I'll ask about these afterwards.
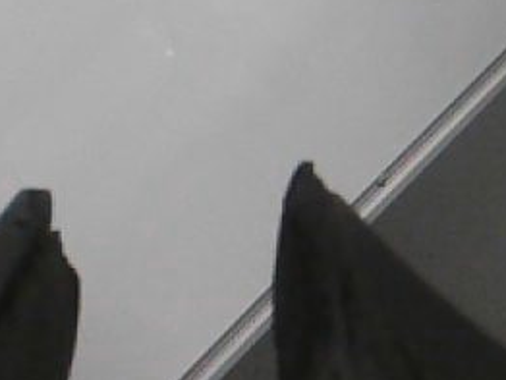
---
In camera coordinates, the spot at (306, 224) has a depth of twelve centimetres.
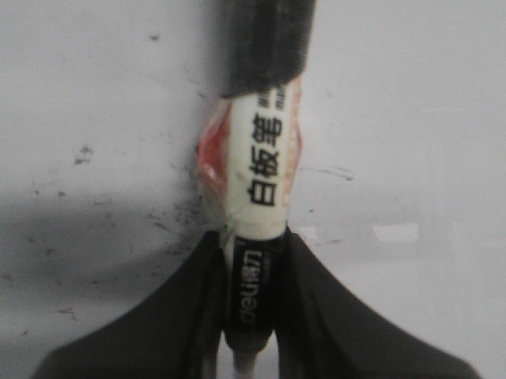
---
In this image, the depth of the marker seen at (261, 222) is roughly ten centimetres.
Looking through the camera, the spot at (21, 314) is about fourteen centimetres away.
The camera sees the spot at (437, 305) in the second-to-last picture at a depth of ten centimetres.
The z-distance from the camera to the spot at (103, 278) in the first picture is thirty-nine centimetres.
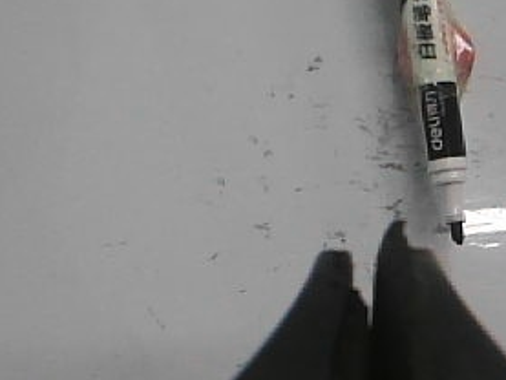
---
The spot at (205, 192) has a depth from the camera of thirty-five centimetres.
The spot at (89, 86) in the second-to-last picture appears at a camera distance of ten centimetres.
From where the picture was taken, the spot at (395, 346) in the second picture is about seven centimetres away.
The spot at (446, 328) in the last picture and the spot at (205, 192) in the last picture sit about twenty-six centimetres from each other.
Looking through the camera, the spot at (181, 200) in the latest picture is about thirty-five centimetres away.
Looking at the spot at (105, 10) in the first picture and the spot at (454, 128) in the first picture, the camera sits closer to the spot at (105, 10) in the first picture.
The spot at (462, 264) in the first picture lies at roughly one hundred sixteen centimetres from the camera.
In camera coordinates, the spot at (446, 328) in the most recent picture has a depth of ten centimetres.
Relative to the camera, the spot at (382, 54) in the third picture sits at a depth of thirty-five centimetres.
